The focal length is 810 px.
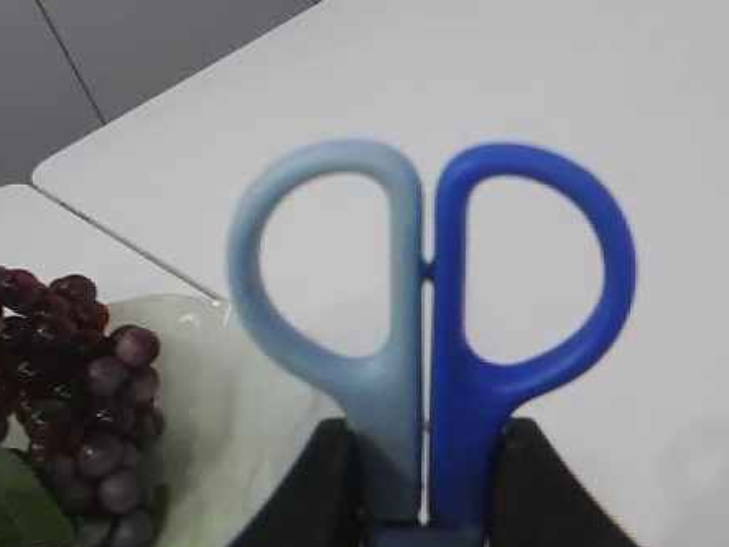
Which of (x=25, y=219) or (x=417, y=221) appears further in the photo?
(x=25, y=219)

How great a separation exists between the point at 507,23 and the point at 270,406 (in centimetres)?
47.6

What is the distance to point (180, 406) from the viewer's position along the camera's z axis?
42.0cm

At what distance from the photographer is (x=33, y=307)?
38.7 centimetres

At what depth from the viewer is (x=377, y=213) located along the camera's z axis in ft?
1.758

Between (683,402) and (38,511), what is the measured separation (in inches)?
10.72

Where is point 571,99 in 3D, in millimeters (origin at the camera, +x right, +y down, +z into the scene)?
(151, -127, 579)

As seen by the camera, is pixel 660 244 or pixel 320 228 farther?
pixel 320 228

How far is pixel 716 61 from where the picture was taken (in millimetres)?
564

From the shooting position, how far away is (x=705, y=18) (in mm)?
616

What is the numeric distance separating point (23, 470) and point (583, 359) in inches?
11.41

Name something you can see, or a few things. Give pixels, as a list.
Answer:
- scissors [430,335]

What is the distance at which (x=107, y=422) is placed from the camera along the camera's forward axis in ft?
1.222

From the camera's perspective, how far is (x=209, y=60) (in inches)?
49.85

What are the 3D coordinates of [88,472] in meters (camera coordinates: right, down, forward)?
(-0.117, 0.085, 0.358)

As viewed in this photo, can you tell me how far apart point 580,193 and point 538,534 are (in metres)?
0.041

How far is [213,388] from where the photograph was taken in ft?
1.358

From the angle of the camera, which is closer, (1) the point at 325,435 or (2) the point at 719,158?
(1) the point at 325,435
